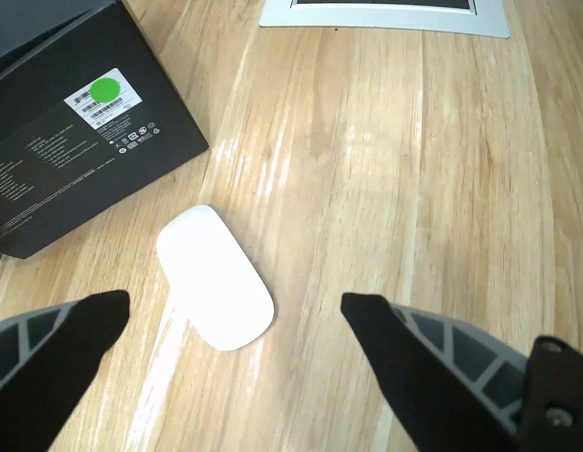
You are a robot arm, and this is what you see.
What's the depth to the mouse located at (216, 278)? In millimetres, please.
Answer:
246 mm.
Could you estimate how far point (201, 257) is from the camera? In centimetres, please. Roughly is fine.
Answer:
Around 25 cm.
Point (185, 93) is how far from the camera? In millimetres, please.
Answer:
Point (185, 93) sits about 318 mm away.
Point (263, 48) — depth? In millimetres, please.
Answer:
That's 325 mm.
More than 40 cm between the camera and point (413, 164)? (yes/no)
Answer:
No.
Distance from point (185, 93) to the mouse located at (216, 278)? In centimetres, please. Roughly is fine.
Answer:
Around 19 cm, point to point.
